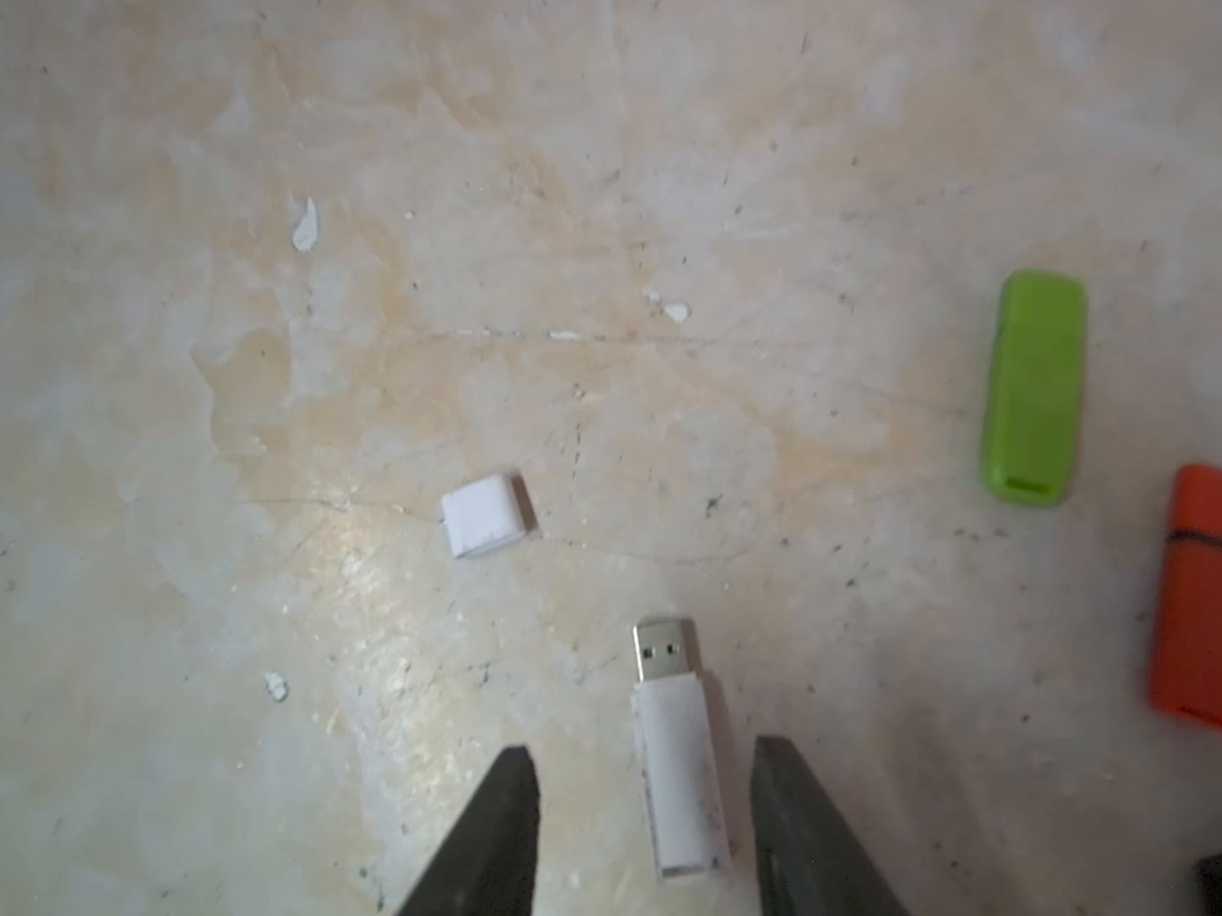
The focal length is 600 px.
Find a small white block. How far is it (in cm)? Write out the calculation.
Pixel: (481, 511)
Endpoints: (446, 526), (519, 505)
Size in pixels = sqrt((519 - 446)^2 + (526 - 505)^2) = 76 px
Actual size ≈ 2.0 cm
Depth = focal length * actual size / size in pixels = 600 * 2.0 / 76 = 15.8 cm
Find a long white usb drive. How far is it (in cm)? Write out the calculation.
Pixel: (683, 793)
Endpoints: (641, 752), (710, 742)
Size in pixels = sqrt((710 - 641)^2 + (752 - 742)^2) = 70 px
Actual size ≈ 1.7 cm
Depth = focal length * actual size / size in pixels = 600 * 1.7 / 70 = 14.6 cm
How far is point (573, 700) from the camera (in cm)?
15.1
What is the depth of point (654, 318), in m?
0.17
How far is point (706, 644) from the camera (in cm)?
15.2
